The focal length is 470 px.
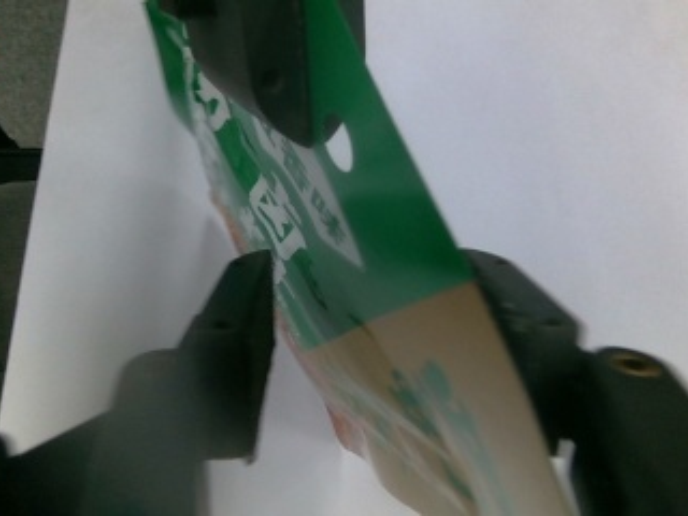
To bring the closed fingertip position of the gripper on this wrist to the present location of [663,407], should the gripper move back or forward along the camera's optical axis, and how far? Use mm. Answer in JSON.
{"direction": "back", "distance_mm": 58}

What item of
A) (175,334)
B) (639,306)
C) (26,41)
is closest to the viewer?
(175,334)

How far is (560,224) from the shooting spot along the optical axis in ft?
0.957

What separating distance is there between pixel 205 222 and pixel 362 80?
232 mm

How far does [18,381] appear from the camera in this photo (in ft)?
0.814

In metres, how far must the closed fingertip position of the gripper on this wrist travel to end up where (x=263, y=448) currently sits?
0.172

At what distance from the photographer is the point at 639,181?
30.2 centimetres

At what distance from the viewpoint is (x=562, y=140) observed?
306mm

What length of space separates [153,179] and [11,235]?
0.181 meters

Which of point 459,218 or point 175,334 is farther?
point 459,218

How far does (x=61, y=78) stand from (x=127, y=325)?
170mm

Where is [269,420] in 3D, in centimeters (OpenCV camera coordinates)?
(-4.1, 8.8, 25.2)

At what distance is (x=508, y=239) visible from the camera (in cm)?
28.7

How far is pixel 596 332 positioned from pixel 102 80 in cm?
34.3

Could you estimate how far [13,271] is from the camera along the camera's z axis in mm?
362

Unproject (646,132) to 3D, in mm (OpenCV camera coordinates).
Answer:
(196, -82, 310)

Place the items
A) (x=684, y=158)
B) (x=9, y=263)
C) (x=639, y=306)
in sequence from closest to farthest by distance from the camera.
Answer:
(x=639, y=306) → (x=684, y=158) → (x=9, y=263)

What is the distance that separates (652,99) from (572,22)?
7.5 centimetres

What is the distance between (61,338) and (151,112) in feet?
0.486

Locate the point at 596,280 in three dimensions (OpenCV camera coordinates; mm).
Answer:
(150, 13, 284)

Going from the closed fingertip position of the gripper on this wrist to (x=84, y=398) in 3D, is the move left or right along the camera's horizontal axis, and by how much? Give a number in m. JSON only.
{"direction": "left", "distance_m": 0.146}

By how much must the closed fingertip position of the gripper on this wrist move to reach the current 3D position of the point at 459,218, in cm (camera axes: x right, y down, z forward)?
(6.6, -3.3, 17.6)

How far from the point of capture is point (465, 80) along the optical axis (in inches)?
12.31

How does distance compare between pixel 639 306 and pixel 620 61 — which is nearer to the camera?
pixel 639 306

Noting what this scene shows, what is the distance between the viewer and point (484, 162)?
299 mm

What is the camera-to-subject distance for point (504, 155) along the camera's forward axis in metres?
0.301

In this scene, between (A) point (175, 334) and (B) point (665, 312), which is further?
(B) point (665, 312)
